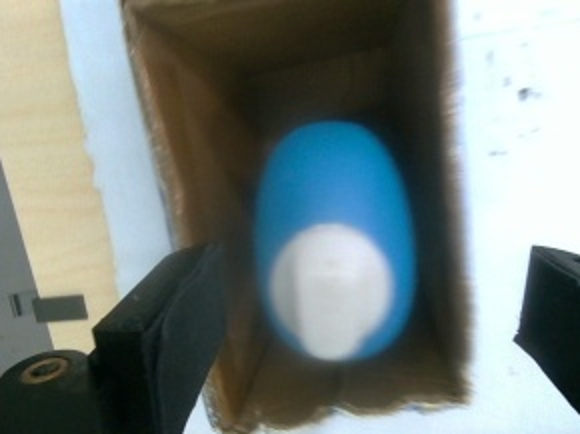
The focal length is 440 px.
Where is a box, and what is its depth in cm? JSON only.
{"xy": [215, 85], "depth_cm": 20.7}
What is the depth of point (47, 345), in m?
1.087
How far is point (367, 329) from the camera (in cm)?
13.7
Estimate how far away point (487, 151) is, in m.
0.292
